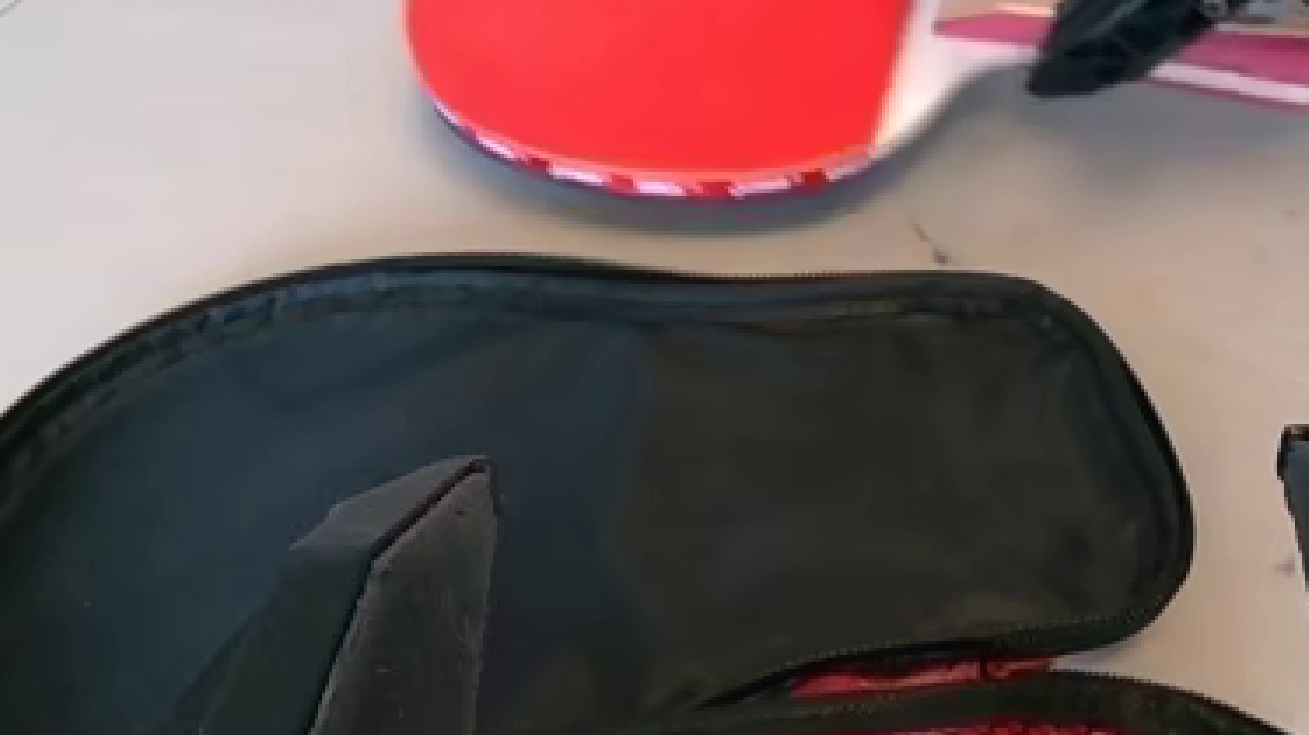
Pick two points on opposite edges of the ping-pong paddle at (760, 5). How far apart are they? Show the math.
True size ≈ 19.1 cm
Edge pixels: (407, 5), (1051, 5)
Apparent size = 1051 − 407 = 644 px
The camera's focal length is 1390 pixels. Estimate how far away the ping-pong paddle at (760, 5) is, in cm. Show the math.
Depth = focal length × true size ÷ apparent size = 1390 × 19.1 ÷ 644 = 41.2 cm
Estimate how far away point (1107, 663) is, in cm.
26.5
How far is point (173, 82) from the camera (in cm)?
41.2
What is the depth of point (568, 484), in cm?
29.4
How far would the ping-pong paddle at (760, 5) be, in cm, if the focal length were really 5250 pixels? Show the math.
Depth = focal length × true size ÷ apparent size = 5250 × 19.1 ÷ 644 = 155.7 cm
